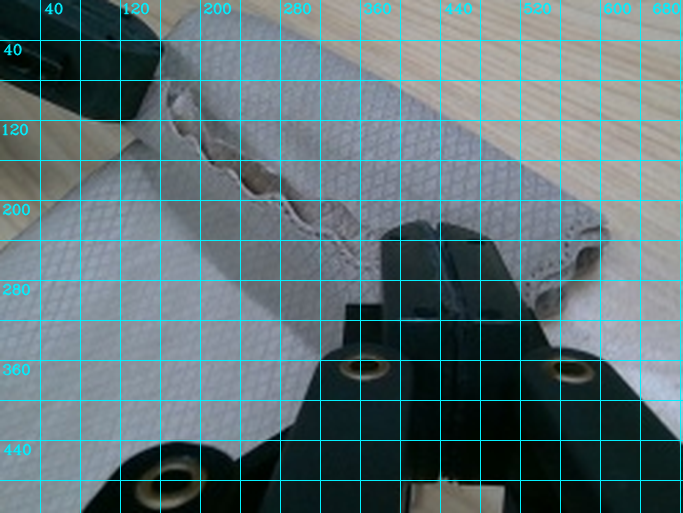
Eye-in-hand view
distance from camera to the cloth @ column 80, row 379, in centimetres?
About 14.7 cm.
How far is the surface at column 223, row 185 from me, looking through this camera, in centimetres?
About 13.8 cm.
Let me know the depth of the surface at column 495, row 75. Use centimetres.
About 17.0 cm.
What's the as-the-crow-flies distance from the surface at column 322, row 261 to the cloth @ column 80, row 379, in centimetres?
About 6.9 cm.
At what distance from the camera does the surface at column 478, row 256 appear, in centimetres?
About 8.9 cm.
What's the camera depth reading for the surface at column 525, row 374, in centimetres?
About 6.9 cm.
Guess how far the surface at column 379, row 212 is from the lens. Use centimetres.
About 12.4 cm.
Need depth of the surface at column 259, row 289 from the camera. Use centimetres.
About 13.4 cm.
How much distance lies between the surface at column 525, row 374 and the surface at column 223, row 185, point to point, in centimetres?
About 9.0 cm.
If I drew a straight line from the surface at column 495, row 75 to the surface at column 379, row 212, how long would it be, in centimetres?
About 7.3 cm.
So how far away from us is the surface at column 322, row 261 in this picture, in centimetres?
About 12.3 cm.
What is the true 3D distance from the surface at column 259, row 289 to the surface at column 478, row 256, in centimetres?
About 6.0 cm.
